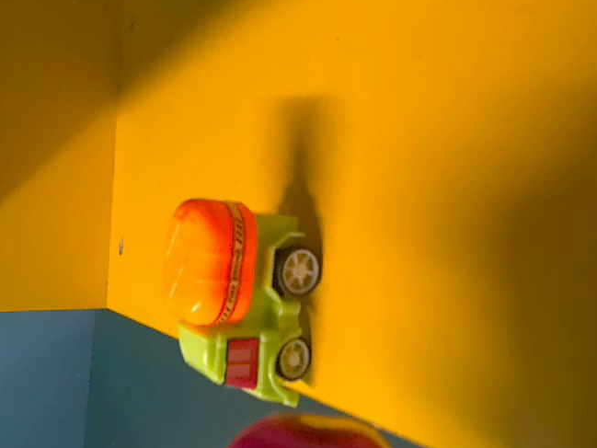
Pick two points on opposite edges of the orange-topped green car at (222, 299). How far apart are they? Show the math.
Real size ≈ 3.5 cm
Opposite edges: (168, 294), (301, 308)
Apparent size = √((301 - 168)² + (308 - 294)²) = 134 px
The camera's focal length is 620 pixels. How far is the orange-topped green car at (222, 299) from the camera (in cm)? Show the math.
Depth = focal length · real size / apparent size = 620 · 3.5 / 134 = 16.2 cm
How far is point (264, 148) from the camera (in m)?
0.196
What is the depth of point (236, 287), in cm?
15.4
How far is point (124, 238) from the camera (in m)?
0.358
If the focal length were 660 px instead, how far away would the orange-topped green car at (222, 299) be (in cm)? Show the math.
Depth = focal length · real size / apparent size = 660 · 3.5 / 134 = 17.2 cm
